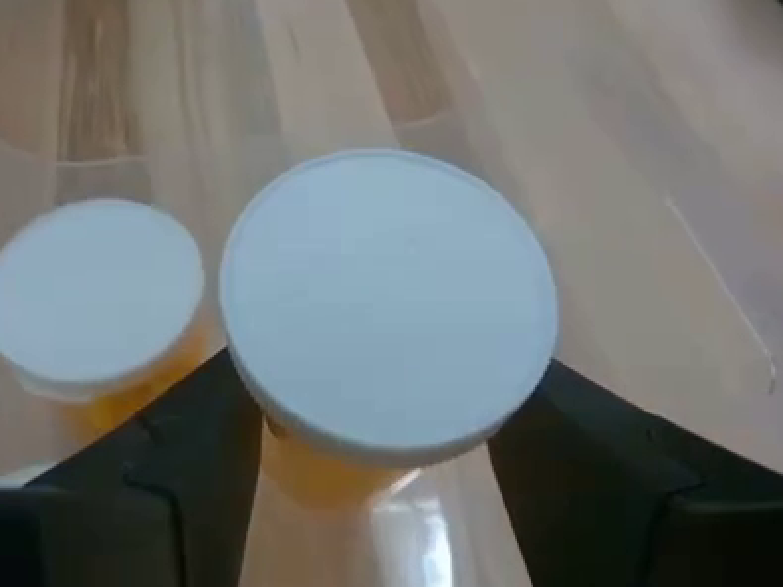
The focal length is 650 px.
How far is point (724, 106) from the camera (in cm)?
28.0
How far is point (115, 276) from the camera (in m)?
0.13
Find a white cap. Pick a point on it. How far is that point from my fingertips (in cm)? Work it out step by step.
Where the fingertips would meet: pixel (372, 358), depth ≈ 10.9 cm
White cap: pixel (391, 288), depth ≈ 8.6 cm
Ahead = object depth - fingertip depth = 8.6 - 10.9 = -2.3 cm
Right of the fingertips ≈ 0.0 cm
Down from the fingertips ≈ -1.3 cm
Straight-line distance = √(ahead² + right² + down²) = √((-2.3)² + 0.0² + (-1.3)²) = 2.6 cm
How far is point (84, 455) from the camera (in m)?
0.07
